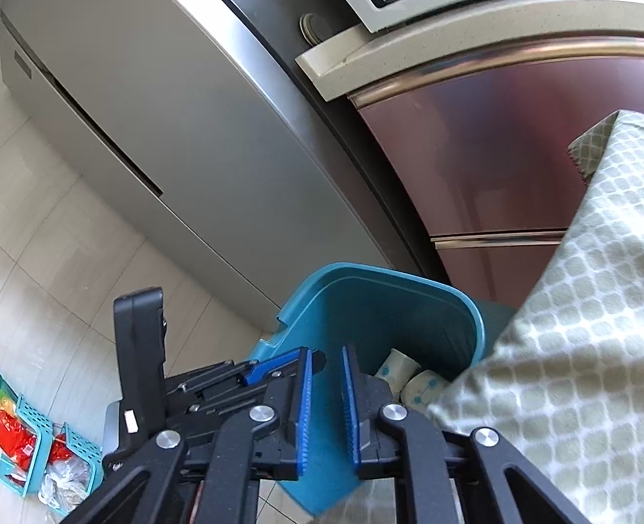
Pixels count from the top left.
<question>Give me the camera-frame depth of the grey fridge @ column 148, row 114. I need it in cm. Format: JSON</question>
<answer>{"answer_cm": 45.7}</answer>
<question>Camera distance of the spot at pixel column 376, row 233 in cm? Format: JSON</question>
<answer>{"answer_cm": 52.3}</answer>
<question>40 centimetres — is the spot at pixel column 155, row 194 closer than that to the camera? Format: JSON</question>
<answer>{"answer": false}</answer>
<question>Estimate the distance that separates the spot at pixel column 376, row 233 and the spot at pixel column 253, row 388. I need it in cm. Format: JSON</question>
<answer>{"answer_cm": 39.6}</answer>
